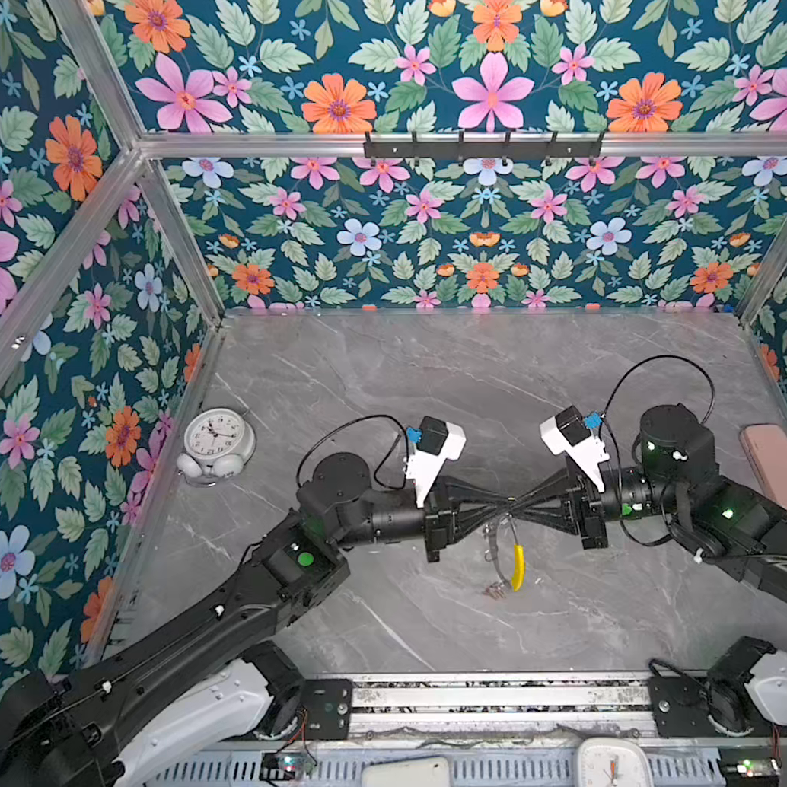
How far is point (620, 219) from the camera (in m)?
1.095
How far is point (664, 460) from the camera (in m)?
0.570
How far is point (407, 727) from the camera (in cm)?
74.4
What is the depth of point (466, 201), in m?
1.057
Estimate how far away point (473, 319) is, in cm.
122.3
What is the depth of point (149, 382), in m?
1.038
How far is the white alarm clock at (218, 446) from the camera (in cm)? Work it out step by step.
Edge pixels: (204, 484), (231, 409)
Actual span: about 13.7 cm
Apparent span = sqrt((231 - 204)^2 + (484 - 409)^2) = 80 px
Focal length: about 560 px
Distance = focal length * actual span / apparent span = 560 * 13.7 / 80 = 95.9 cm
